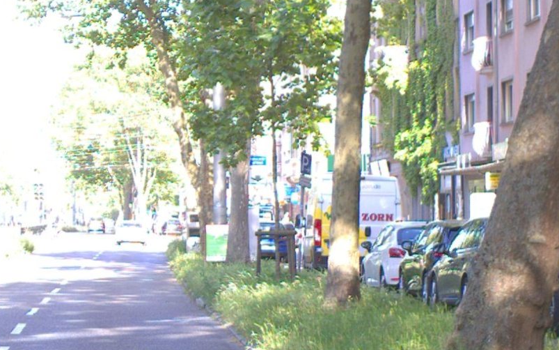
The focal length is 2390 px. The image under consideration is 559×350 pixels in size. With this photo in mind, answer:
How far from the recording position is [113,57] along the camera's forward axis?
76.6 metres

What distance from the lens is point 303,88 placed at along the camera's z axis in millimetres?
43013

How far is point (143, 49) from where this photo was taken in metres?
74.3

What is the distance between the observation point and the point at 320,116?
41451 mm

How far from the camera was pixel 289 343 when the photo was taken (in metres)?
25.4

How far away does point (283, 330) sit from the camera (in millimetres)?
26738

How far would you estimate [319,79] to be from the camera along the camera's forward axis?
43.1 m

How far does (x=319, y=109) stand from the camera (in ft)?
137

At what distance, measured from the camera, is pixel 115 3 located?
68.2 m
